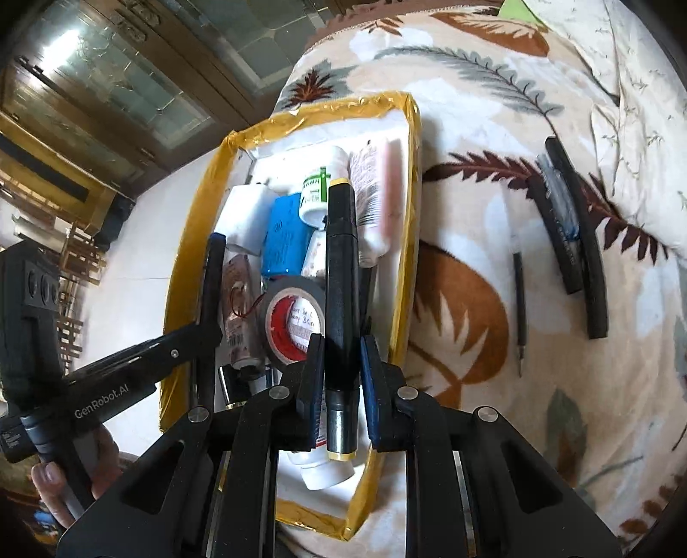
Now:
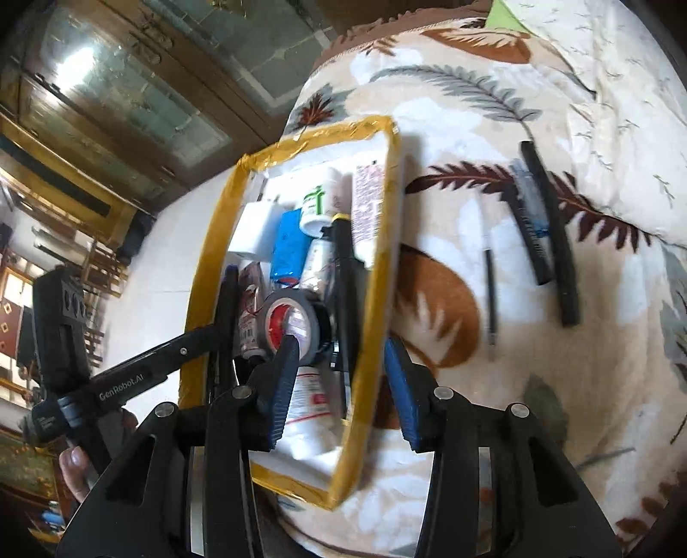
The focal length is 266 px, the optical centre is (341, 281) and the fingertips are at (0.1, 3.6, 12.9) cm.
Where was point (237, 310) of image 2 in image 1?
[223, 312]
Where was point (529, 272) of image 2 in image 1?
[557, 280]
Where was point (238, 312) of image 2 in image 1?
[224, 313]
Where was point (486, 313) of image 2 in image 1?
[514, 323]
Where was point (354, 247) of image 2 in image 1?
[365, 240]
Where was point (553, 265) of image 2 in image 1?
[582, 273]
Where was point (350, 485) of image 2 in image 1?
[365, 510]
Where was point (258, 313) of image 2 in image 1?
[249, 315]
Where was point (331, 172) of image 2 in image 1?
[338, 152]
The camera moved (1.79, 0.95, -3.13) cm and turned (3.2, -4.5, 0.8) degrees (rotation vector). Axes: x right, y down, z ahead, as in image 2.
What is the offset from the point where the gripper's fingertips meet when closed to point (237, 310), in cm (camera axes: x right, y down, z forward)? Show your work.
Same point in image 1: (223, 312)
Lens distortion: small
Without the rotation = (223, 312) rotated by (-3.2, 4.5, -0.8) degrees = (247, 327)
Parallax in y = 327 - 310 = 17 px
Pixels from centre = 327 - 281 = 46 px
Depth = (focal length * move down - pixels from centre * move ahead) / parallax = (266 * 0.95 - 46 * (-3.13)) / 17 = (252.7 - (-143.98)) / 17 = 396.68 / 17 = 23.3 cm
Right of the camera ≈ -9.7 cm
Down from the camera ≈ 2.8 cm
Offset = (right, down, depth) - fingertips = (-9.7, 2.8, 23.3) - (0.1, 3.6, 12.9) = (-9.8, -0.8, 10.4) cm
Between the fingers? no
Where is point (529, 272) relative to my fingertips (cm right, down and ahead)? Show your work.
Same point in image 1: (557, 280)
Lens distortion: too large to triangulate
Estimated depth ≈ 14.1 cm
Right of the camera ≈ 12.2 cm
Down from the camera ≈ -0.5 cm
Offset = (right, down, depth) - fingertips = (12.2, -0.5, 14.1) - (0.1, 3.6, 12.9) = (12.1, -4.1, 1.2) cm
Between the fingers? no
